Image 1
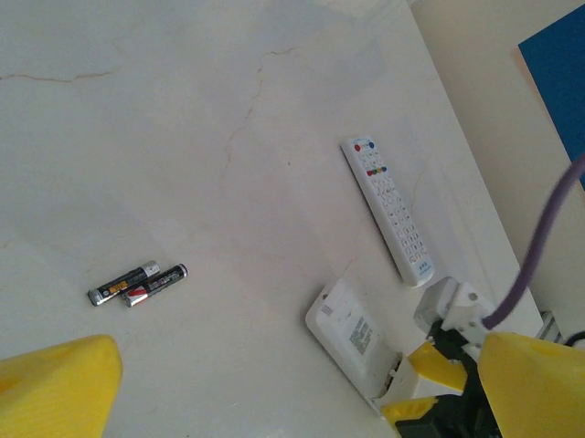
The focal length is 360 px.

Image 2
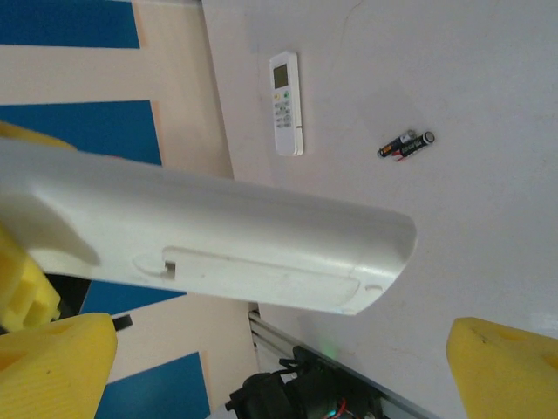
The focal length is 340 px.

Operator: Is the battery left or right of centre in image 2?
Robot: right
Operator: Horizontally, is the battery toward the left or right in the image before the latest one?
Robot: left
